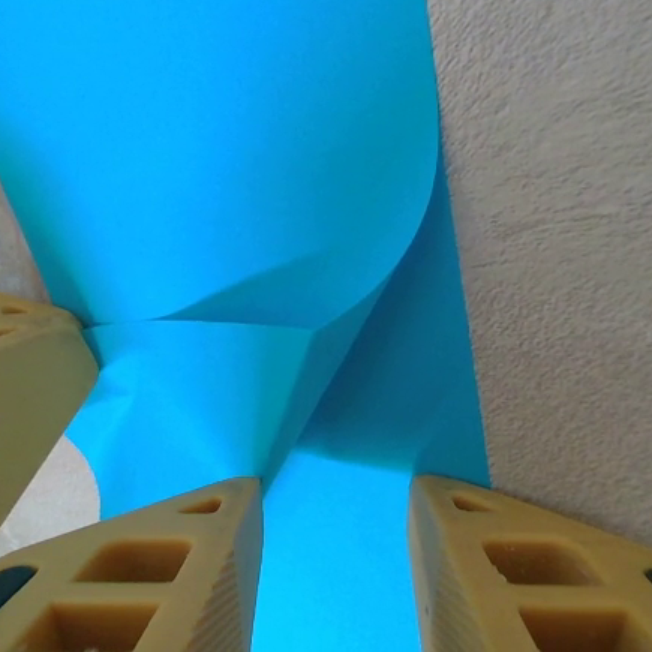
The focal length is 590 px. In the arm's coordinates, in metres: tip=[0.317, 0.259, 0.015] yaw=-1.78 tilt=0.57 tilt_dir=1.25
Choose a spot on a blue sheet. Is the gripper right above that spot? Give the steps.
Blue sheet: at (201, 105)
Where the gripper would land: (358, 481)
Error right in the image: about -0.027 m
Error up in the image: about 0.059 m
Image right, in the arm's axes = (cos(yaw), sin(yaw)) = (cos(-1.78), sin(-1.78)) = (-0.208, -0.978)
Image up, in the arm's axes = (-sin(yaw), cos(yaw)) = (0.978, -0.208)
Move = error right * image right + error up * image up = -0.027 * (-0.208, -0.978) + 0.059 * (0.978, -0.208) = (0.063, 0.014) m
Target = tip + move = (0.317, 0.259) + (0.063, 0.014) = (0.380, 0.273) m
Length of the move = sqrt(0.063^2 + 0.014^2) = 0.065 m
Lined up (within 0.02 m)? 0.065 >= 0.02, so no
